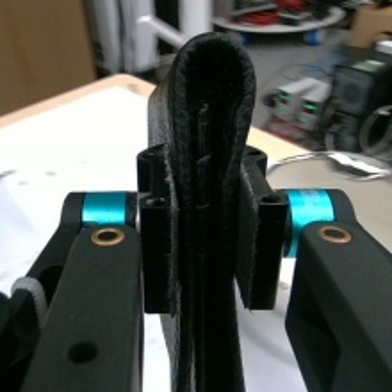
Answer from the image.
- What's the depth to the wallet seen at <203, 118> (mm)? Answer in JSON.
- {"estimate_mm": 95}
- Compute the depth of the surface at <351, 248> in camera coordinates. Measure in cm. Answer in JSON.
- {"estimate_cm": 7.3}
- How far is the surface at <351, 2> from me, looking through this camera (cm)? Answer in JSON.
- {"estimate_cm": 293.0}
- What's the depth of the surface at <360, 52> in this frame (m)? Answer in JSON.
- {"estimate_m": 1.637}
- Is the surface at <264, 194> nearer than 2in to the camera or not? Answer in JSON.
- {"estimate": false}
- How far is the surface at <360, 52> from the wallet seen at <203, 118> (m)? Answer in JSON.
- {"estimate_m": 1.775}
